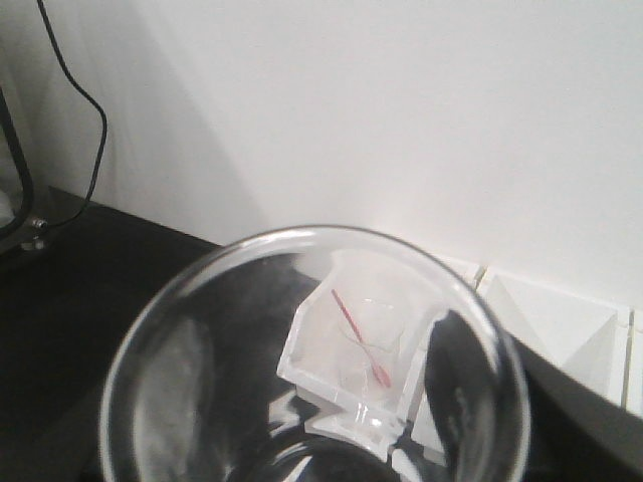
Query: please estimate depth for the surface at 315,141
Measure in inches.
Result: about 26.0 inches
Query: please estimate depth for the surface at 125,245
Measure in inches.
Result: about 34.5 inches
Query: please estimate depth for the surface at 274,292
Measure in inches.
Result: about 4.4 inches
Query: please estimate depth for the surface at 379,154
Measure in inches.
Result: about 24.5 inches
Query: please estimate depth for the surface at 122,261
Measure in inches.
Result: about 32.9 inches
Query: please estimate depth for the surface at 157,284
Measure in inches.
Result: about 30.9 inches
